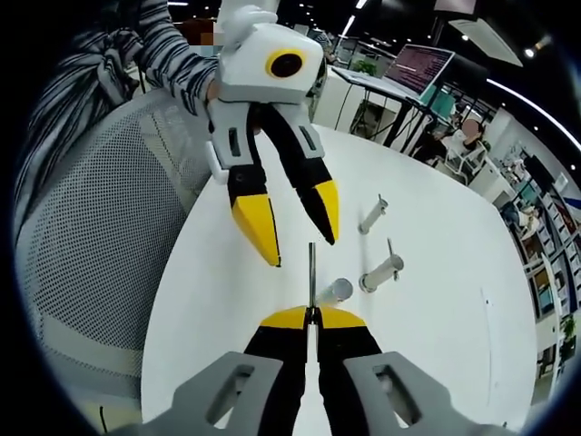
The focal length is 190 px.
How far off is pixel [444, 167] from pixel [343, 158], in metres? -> 2.331
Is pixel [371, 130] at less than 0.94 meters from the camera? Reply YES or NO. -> NO
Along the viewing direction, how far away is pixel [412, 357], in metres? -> 0.172
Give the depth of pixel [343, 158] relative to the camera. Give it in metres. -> 0.404
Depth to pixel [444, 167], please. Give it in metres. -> 1.881
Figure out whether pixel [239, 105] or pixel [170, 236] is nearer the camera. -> pixel [239, 105]
